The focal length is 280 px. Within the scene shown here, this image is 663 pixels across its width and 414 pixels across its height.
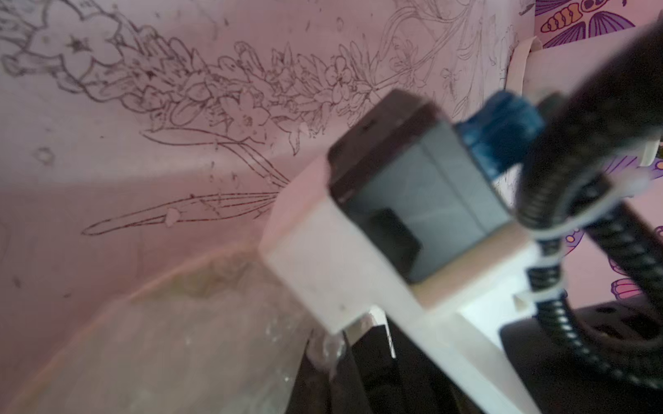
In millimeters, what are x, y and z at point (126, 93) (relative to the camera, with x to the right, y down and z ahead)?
(-64, -33, 84)

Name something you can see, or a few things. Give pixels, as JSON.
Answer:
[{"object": "dinner plate", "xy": [186, 280]}]

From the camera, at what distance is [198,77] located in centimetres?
9.7

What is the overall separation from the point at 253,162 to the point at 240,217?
22mm

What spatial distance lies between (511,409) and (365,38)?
6.36 inches

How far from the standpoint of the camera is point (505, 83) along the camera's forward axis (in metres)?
0.347

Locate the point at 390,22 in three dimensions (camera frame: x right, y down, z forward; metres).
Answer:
(0.037, -0.109, 0.168)

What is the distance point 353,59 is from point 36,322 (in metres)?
0.158

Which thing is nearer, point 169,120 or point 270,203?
point 169,120

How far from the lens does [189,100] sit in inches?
3.79

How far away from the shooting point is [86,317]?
3.40 inches

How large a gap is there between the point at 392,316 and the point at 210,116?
8.9 cm

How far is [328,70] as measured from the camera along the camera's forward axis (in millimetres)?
139

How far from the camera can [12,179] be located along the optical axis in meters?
0.071

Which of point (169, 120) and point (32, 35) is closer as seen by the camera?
point (32, 35)

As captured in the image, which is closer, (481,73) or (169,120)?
(169,120)

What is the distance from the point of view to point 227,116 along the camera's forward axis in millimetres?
107

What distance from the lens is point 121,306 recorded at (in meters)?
0.092
